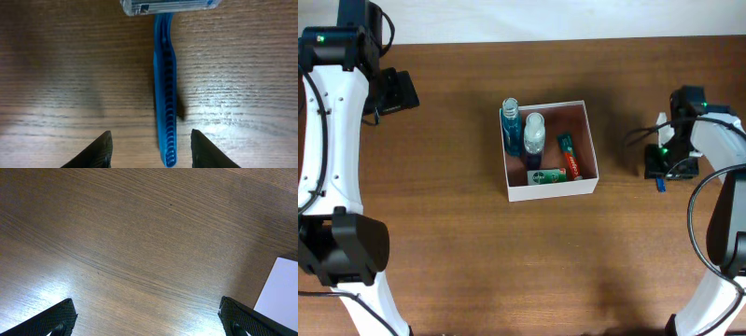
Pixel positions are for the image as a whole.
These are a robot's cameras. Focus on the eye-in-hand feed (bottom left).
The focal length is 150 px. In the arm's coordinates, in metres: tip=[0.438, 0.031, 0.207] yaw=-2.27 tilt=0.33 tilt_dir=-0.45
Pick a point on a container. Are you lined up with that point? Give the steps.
Container: pixel (279, 291)
Where the gripper would land: (158, 254)
Gap right in the picture ≈ 0.233 m
Gap up in the picture ≈ -0.066 m
Picture right, in the arm's axes = (cos(yaw), sin(yaw)) = (cos(-2.27), sin(-2.27)) = (-0.644, -0.765)
Picture up, in the arm's axes = (-sin(yaw), cos(yaw)) = (0.765, -0.644)
Move = gap right * picture right + gap up * picture up = 0.233 * (-0.644, -0.765) + (-0.066) * (0.765, -0.644) = (-0.201, -0.136) m
Target = tip + move = (0.438, 0.031) + (-0.201, -0.136) = (0.237, -0.105) m
Length of the move = sqrt((-0.201)^2 + (-0.136)^2) = 0.243 m
Lined up (within 0.02 m)? 0.243 >= 0.02, so no
